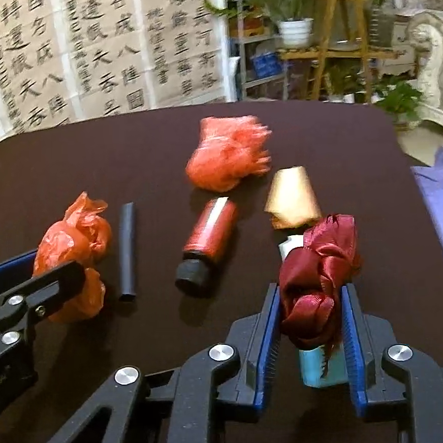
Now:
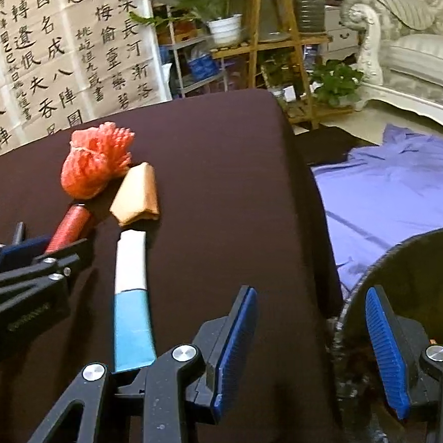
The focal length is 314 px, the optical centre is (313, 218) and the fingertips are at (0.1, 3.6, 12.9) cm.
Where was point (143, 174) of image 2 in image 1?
[302, 178]
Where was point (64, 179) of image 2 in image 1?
[196, 167]
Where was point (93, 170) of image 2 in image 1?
[234, 163]
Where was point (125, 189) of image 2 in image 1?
[284, 190]
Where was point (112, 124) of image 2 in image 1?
[254, 118]
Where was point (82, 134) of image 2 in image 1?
[221, 123]
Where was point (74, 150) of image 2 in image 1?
[211, 138]
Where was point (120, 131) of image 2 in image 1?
[258, 127]
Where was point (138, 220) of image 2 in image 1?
[303, 225]
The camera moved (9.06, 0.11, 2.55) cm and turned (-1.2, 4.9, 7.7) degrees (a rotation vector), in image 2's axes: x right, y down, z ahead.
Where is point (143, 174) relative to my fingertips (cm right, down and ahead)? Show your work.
In image 1: (302, 178)
Lens distortion: too large to triangulate
Estimated depth ≈ 20.2 cm
Right of the camera ≈ -12.4 cm
Down from the camera ≈ -3.2 cm
Offset = (right, down, depth) − fingertips = (-12.4, -3.2, 20.2) − (0.1, 3.6, 12.9) = (-12.5, -6.8, 7.3) cm
If I closed now, would that point be between the fingertips? no
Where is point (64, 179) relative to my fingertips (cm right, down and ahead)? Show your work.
In image 1: (196, 167)
Lens distortion: too large to triangulate
Estimated depth ≈ 19.9 cm
Right of the camera ≈ -20.8 cm
Down from the camera ≈ -3.3 cm
Offset = (right, down, depth) − fingertips = (-20.8, -3.3, 19.9) − (0.1, 3.6, 12.9) = (-20.9, -6.9, 7.0) cm
If I closed now, would that point be between the fingertips? no
